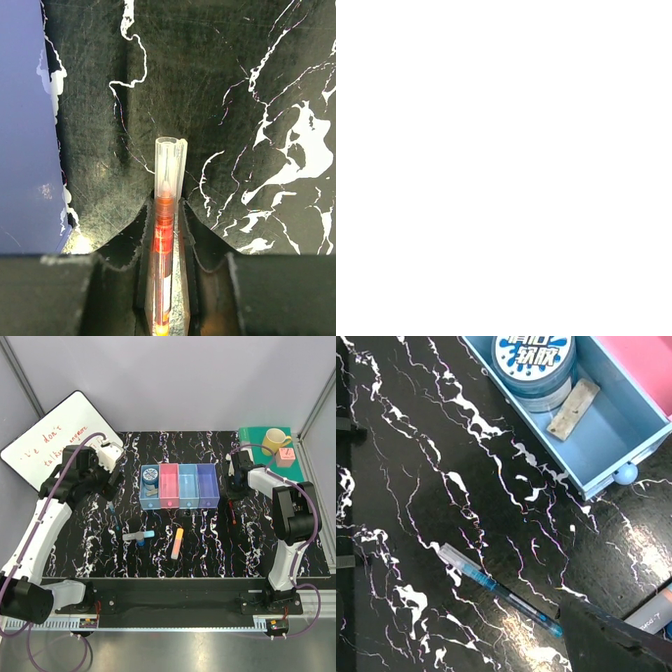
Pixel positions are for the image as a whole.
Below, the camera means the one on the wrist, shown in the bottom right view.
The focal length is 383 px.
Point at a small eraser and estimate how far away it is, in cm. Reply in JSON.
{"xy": [574, 408], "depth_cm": 34.0}
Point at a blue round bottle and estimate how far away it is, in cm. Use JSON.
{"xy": [536, 357], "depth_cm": 29.3}
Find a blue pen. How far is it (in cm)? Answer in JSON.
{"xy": [499, 591], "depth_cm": 36.7}
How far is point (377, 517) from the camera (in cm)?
41.0
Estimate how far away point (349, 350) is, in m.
0.42
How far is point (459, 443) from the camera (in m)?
0.39
